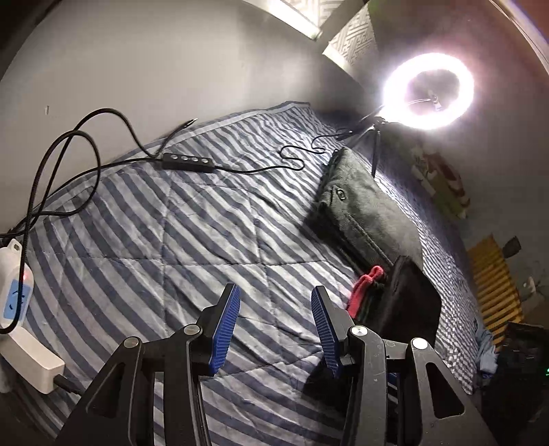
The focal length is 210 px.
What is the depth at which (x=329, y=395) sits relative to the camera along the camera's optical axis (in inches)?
6.48

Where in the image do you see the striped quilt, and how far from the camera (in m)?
[172,240], 0.198 m

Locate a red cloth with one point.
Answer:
(364, 288)

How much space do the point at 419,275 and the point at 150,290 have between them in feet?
1.174

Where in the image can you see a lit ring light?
(429,91)

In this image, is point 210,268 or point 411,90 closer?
point 210,268

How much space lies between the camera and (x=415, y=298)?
0.253m

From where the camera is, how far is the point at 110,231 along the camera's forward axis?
166 millimetres

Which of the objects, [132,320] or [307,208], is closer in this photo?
[132,320]

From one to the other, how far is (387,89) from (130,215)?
1.851ft

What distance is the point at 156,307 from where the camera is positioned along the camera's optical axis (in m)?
0.156

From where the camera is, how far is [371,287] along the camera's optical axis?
257 mm

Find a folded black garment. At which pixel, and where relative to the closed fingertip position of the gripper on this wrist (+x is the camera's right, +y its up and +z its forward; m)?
[408,298], offset (0.194, -0.057, 0.118)

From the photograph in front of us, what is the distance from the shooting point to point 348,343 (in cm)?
7.0

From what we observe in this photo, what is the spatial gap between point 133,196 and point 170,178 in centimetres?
5.6

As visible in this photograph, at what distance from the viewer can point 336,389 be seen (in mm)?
170

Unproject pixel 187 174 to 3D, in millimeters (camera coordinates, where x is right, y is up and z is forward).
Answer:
(-115, 81, 251)

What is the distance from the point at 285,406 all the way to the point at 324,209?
0.248 metres

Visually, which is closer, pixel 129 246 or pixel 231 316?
pixel 231 316

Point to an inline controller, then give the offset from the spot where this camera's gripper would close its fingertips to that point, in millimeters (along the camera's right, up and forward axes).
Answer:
[189, 161], offset (-113, 133, 119)

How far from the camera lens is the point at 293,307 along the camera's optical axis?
213 mm

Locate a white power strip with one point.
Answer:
(17, 292)

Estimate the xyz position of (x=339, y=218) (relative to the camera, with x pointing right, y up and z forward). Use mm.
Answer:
(91, 24, 285)
